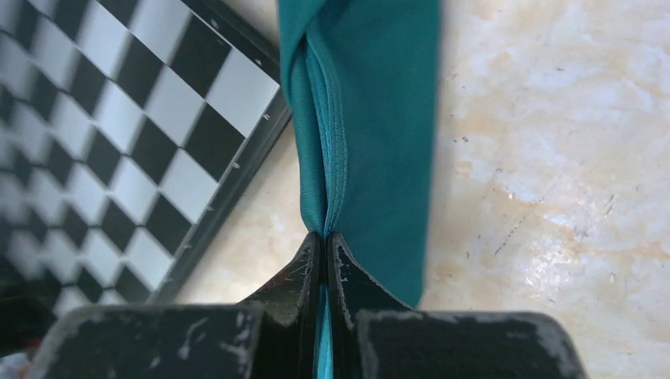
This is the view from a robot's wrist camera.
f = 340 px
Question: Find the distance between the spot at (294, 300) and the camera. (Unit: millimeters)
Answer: 78 mm.

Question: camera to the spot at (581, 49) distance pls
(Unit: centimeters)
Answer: 14.7 cm.

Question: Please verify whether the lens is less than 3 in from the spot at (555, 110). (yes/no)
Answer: No.

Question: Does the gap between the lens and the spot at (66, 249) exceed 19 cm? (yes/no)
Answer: Yes.

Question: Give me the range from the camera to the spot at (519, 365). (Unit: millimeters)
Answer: 30 mm.

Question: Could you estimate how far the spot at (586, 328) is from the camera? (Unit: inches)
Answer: 6.5 in.

